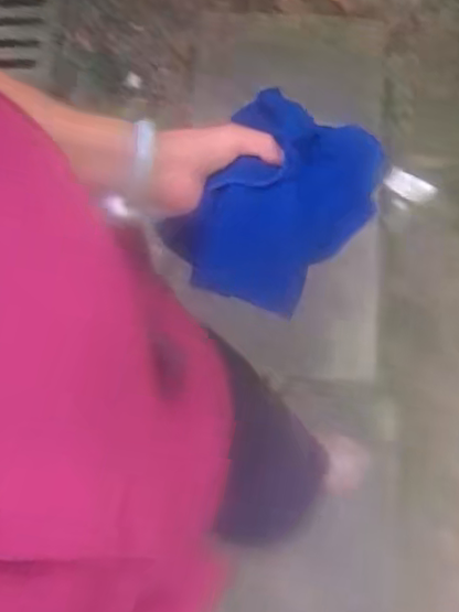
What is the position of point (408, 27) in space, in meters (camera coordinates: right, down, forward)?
(0.375, -0.583, 1.417)

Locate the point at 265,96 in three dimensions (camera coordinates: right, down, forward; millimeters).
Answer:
(32, -180, 597)

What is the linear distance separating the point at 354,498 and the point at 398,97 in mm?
785

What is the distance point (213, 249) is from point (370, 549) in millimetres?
866

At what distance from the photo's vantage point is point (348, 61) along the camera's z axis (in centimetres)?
141.5

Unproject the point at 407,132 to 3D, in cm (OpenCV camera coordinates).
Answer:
(36.3, -35.3, 139.7)

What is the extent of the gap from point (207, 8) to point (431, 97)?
524 millimetres

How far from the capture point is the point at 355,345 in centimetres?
130.9

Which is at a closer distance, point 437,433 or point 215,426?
point 215,426

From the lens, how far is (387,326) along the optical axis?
1.319m

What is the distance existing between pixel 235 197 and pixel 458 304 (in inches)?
33.18

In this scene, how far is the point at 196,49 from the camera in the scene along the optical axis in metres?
1.572

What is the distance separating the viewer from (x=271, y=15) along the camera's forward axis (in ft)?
4.877

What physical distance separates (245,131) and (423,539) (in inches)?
36.63

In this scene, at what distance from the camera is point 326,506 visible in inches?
51.32

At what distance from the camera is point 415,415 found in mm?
1256

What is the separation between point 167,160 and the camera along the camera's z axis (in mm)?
571

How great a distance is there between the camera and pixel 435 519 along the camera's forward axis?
49.12 inches

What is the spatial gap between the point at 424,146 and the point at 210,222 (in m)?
0.923
